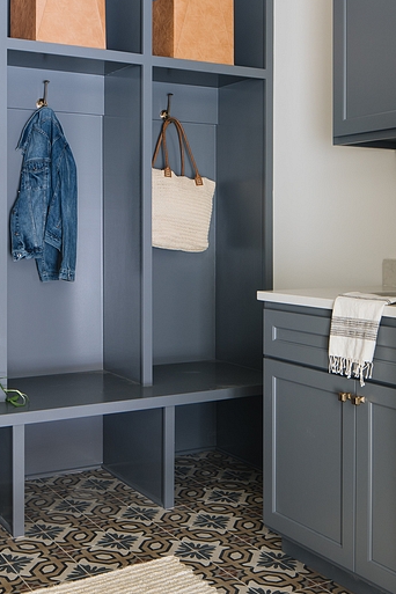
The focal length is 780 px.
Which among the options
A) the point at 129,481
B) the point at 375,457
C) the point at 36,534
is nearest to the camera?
the point at 375,457

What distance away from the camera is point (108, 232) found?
11.5 feet

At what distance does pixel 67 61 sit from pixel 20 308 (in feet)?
3.57

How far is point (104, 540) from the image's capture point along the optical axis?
282cm

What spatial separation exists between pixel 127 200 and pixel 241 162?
0.67 metres

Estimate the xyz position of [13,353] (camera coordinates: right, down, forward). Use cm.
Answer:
(-81, 25, 339)

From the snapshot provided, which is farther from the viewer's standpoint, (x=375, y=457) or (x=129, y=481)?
(x=129, y=481)

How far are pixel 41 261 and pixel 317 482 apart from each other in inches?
58.6

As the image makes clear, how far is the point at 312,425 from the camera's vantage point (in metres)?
2.53

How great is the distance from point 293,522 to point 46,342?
1398 mm

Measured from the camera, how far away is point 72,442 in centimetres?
358

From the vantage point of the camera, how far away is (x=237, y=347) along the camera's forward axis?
146 inches

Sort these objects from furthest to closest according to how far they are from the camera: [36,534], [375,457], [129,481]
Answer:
[129,481]
[36,534]
[375,457]

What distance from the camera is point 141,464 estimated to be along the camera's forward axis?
328cm

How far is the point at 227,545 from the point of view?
9.17ft

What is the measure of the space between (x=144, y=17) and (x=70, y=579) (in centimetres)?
208

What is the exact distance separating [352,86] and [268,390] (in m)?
1.08

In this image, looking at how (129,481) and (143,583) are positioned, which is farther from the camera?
(129,481)

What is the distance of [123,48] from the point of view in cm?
323

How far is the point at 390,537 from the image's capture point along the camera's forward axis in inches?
87.6

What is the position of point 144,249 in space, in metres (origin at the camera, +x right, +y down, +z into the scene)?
(-0.22, -0.19, 3.14)

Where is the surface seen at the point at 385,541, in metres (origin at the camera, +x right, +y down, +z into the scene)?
(0.51, 0.67, 2.25)

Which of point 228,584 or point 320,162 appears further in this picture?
point 320,162
